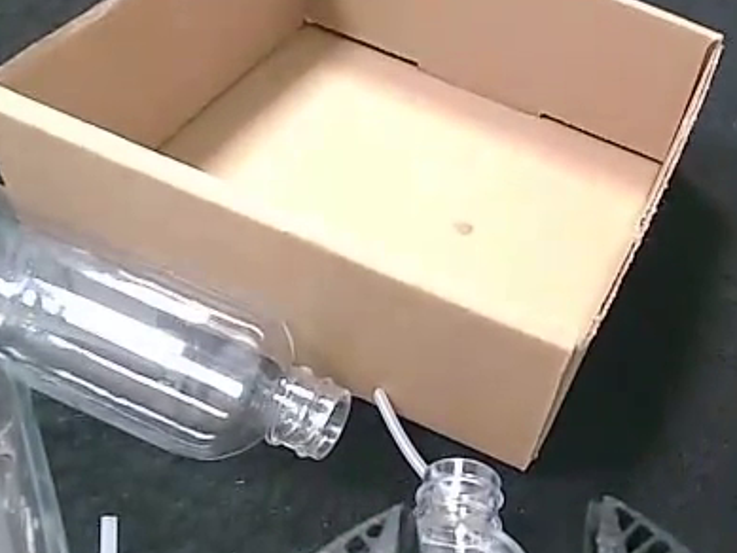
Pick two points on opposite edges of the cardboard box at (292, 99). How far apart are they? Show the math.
Physical size ≈ 15.7 cm
Edge pixels: (96, 8), (630, 257)
Apparent size = √((630 − 96)² + (257 − 8)²) = 589 px
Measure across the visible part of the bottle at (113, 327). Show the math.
Physical size ≈ 3.4 cm
Edge pixels: (77, 407), (140, 268)
Apparent size = √((140 − 77)² + (407 − 268)²) = 153 px
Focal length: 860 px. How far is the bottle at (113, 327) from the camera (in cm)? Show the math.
Distance = focal length × physical size / apparent size = 860 × 3.4 / 153 = 19.1 cm
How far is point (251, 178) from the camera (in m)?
0.256
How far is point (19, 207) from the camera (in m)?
0.199
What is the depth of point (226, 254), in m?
0.190
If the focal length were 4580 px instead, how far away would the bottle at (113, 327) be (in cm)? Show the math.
Distance = focal length × physical size / apparent size = 4580 × 3.4 / 153 = 101.8 cm
